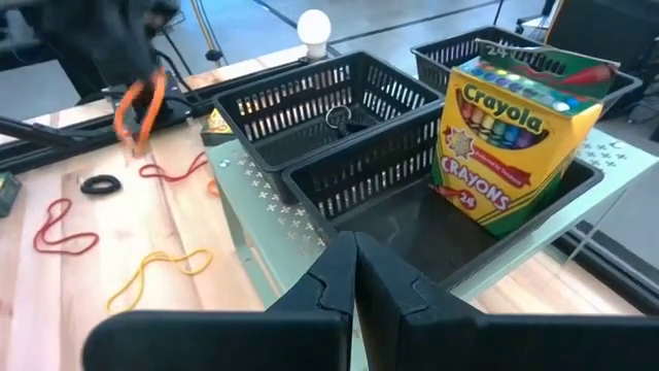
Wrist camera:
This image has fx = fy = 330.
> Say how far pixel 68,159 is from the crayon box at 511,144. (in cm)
about 65.1 cm
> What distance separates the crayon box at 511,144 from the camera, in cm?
about 18.4 cm
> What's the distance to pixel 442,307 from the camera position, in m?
about 0.061 m
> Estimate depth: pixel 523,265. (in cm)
about 38.1 cm
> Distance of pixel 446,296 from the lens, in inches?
about 2.6 in
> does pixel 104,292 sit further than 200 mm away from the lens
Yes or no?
yes
